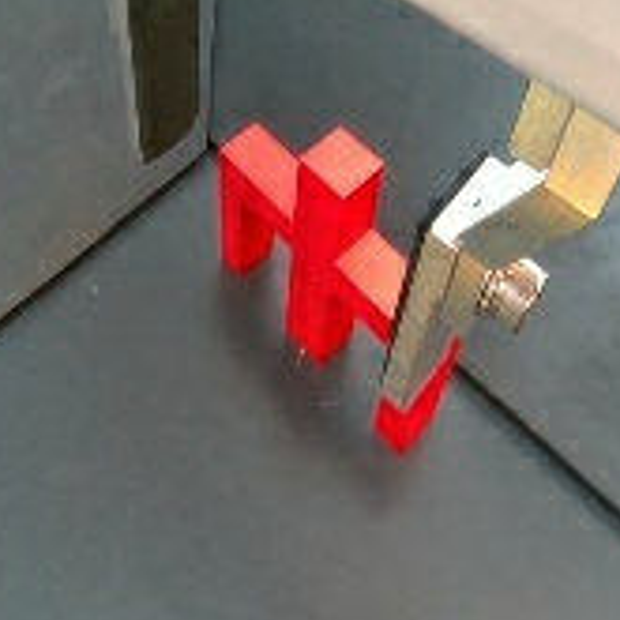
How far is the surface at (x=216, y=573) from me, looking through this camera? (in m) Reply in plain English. The z-distance from the camera to the surface at (x=216, y=573) is 0.291 metres.
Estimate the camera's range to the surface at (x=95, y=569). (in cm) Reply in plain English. The z-distance from the camera to the surface at (x=95, y=569) is 28.3 centimetres.
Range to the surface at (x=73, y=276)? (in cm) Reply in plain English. The surface at (x=73, y=276) has a depth from the camera of 37.6 centimetres.
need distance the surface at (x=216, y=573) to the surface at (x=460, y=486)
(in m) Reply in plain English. Measured in 3D, the distance from the surface at (x=216, y=573) to the surface at (x=460, y=486) is 0.139 metres.
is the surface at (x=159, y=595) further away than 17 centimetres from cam yes
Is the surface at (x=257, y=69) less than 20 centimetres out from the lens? no
